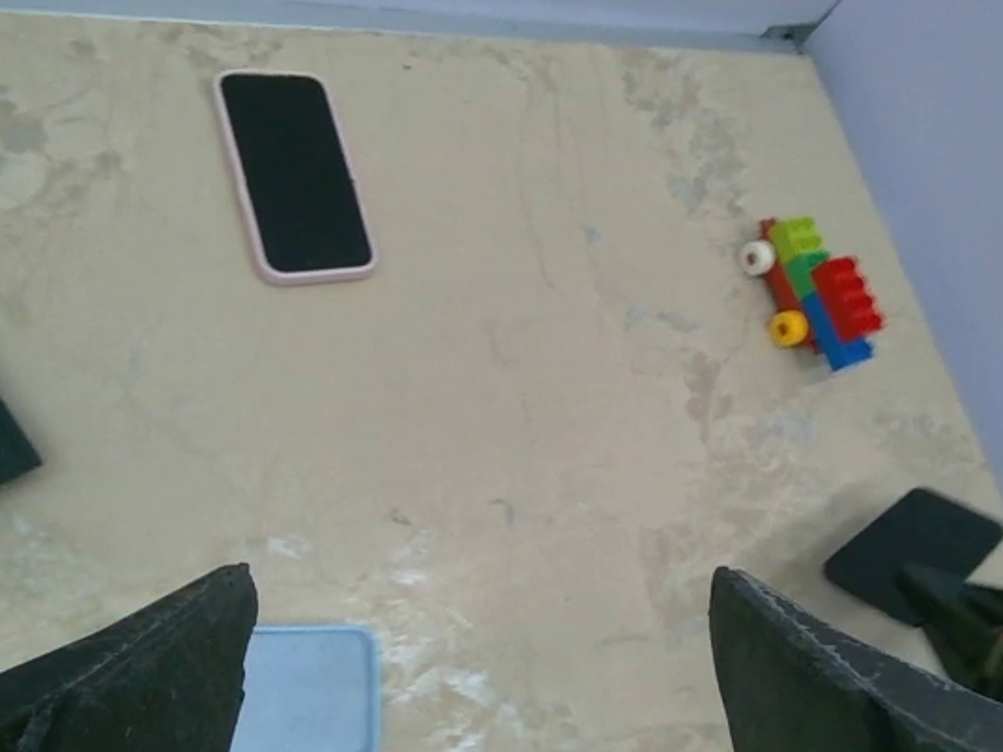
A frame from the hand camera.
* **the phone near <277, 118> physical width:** 7 centimeters.
